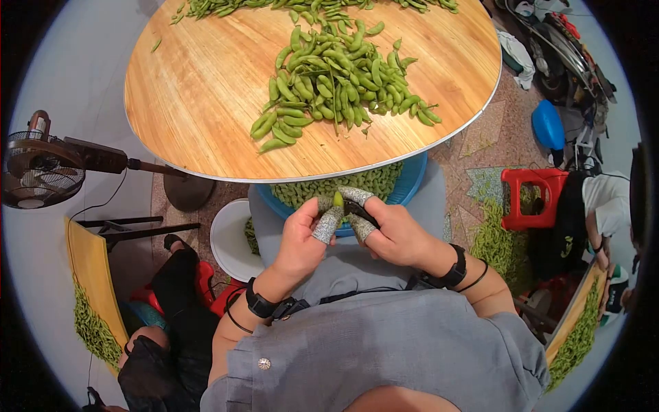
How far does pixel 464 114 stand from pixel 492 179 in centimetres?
108.5

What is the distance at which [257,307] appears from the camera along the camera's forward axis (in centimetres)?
25.9

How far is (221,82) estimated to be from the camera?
31.3cm

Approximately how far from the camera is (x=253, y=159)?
0.999 feet

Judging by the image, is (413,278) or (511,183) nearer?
(413,278)

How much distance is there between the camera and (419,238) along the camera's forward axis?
23.4 cm

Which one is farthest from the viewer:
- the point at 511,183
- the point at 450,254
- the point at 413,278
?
the point at 511,183

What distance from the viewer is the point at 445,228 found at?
3.422 feet

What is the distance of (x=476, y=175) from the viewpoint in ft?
3.342

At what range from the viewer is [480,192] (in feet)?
3.355

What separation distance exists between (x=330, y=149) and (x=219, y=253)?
65.9cm

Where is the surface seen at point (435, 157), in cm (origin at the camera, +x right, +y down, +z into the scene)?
(60.5, -22.1, 103.9)

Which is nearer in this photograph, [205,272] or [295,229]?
[295,229]

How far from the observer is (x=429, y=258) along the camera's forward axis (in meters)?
0.234

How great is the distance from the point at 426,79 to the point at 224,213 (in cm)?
74.8

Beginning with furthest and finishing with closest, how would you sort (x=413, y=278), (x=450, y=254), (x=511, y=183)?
(x=511, y=183), (x=413, y=278), (x=450, y=254)

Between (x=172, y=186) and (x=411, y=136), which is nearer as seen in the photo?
(x=411, y=136)

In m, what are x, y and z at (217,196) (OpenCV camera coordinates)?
(-0.612, -0.002, 1.076)

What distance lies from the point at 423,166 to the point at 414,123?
16.7 cm

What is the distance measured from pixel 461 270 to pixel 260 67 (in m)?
0.459

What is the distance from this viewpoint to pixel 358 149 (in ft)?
0.991

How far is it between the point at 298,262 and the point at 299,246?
0.020 metres

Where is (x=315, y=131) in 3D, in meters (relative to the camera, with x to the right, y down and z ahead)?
(-0.016, -0.098, 0.303)
